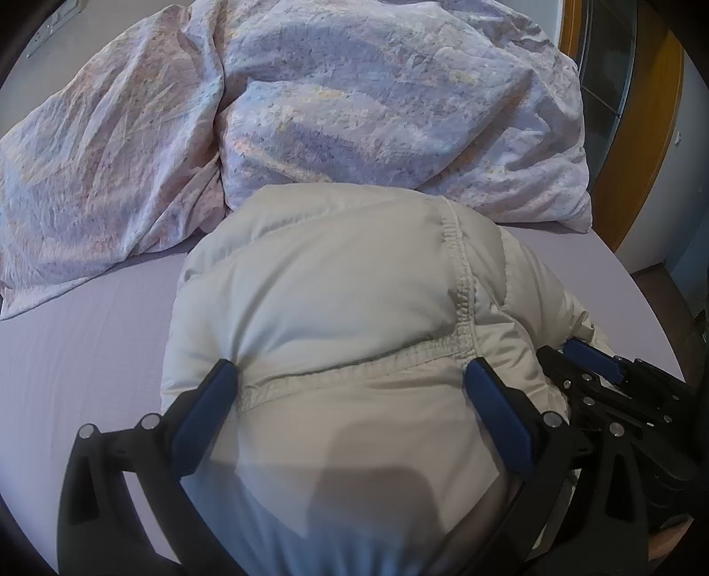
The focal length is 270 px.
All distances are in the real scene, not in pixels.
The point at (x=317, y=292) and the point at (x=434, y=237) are 5.5 centimetres apart.
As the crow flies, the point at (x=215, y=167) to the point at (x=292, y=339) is 24.4 centimetres.
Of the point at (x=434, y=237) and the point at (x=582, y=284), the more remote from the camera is the point at (x=582, y=284).
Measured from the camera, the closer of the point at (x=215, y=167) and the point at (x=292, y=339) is the point at (x=292, y=339).
